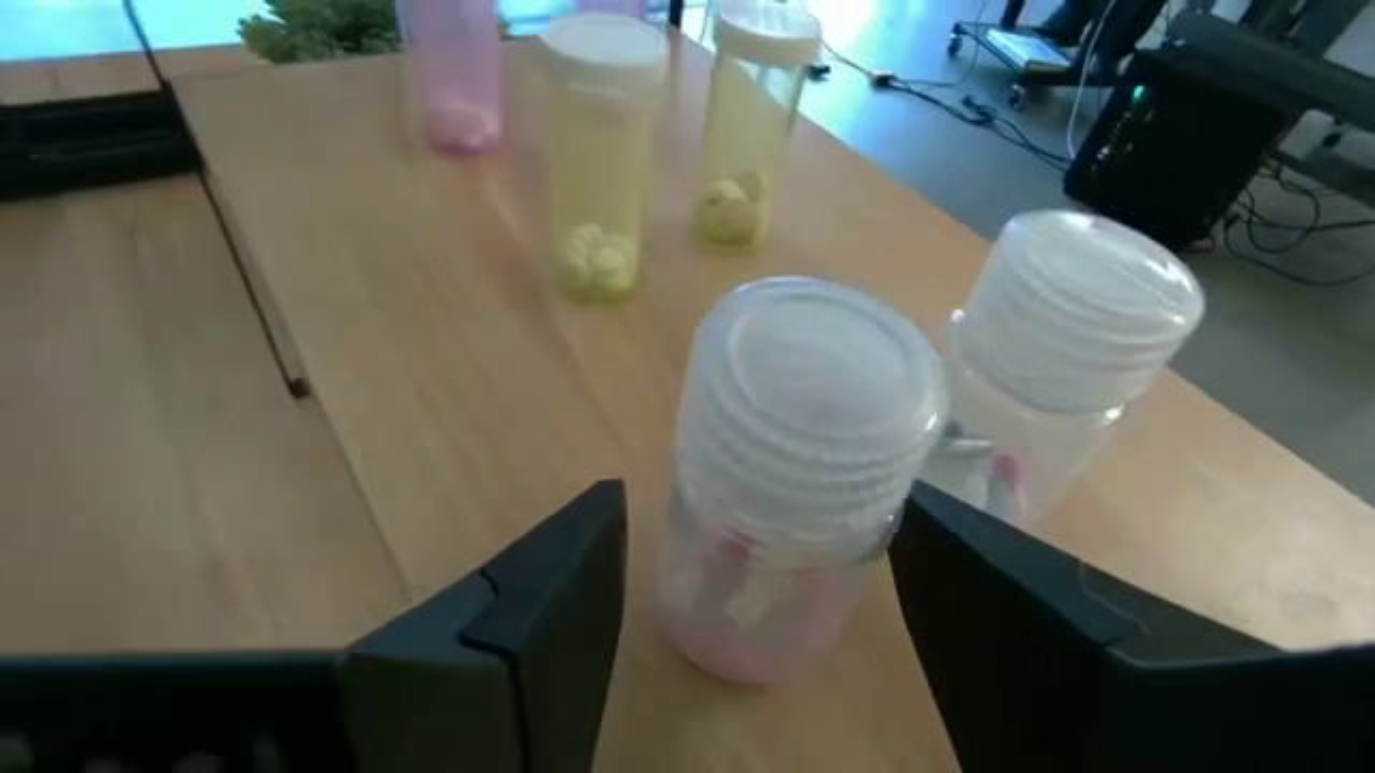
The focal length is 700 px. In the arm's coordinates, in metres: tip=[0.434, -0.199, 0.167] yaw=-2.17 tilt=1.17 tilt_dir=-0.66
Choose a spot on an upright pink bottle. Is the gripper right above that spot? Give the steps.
Upright pink bottle: pixel (806, 473)
Spot straight below the gripper: (767, 505)
Gap right in the picture ≈ 0.000 m
Gap up in the picture ≈ -0.014 m, after correcting for the viewing angle (in raw pixels, the point is above the landing spot)
Picture right, in the arm's axes = (cos(yaw), sin(yaw)) = (cos(-2.17), sin(-2.17)) = (-0.564, -0.826)
Picture up, in the arm's axes = (-sin(yaw), cos(yaw)) = (0.826, -0.564)
Move = gap right × picture right + gap up × picture up = 0.000 × (-0.564, -0.826) + (-0.014) × (0.826, -0.564) = (-0.012, 0.008) m
New position = tip + move = (0.434, -0.199) + (-0.012, 0.008) = (0.422, -0.191) m
Distance to move = √((-0.012)² + 0.008²) = 0.014 m
Lined up (within 0.02 m)? 0.014 < 0.02, so yes
